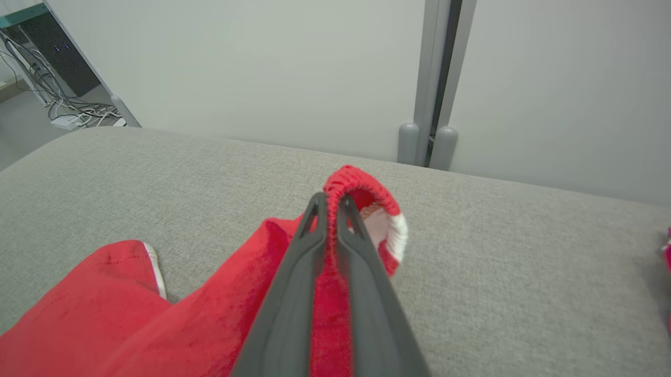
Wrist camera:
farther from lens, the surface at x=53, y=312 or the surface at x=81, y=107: The surface at x=81, y=107
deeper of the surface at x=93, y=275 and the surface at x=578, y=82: The surface at x=578, y=82
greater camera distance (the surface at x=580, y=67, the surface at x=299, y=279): The surface at x=580, y=67
